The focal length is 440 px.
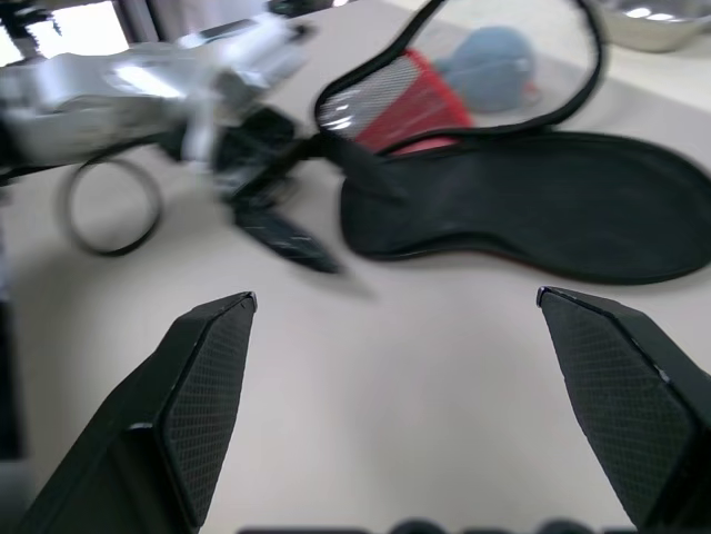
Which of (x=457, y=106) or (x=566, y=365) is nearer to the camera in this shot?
(x=566, y=365)

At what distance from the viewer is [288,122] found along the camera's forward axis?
300 mm

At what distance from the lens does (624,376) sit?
0.072 metres

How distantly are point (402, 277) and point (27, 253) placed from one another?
0.919ft

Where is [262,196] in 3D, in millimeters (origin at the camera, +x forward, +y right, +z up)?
(289, -57, 46)

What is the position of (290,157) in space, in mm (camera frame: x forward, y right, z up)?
(298, -40, 74)

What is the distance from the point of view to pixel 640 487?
69mm

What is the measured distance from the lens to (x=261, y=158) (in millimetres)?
284

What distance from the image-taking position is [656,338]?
71mm

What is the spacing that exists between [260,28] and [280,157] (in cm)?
7.6

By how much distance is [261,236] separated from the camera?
0.905 ft

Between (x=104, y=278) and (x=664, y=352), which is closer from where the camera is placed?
(x=664, y=352)

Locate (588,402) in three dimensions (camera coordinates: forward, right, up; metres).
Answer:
(0.085, 0.047, -0.027)

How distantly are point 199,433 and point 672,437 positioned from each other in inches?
2.79

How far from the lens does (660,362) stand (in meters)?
0.066

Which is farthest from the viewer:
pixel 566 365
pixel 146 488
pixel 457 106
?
pixel 457 106

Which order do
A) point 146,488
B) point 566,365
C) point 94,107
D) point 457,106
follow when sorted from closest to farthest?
point 146,488, point 566,365, point 94,107, point 457,106

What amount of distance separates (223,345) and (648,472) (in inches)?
2.91

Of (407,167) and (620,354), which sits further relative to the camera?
(407,167)

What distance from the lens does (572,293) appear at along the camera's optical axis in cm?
9.3

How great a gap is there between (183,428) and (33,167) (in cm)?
29.3

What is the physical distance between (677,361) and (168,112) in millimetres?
282

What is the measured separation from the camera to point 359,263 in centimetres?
28.5
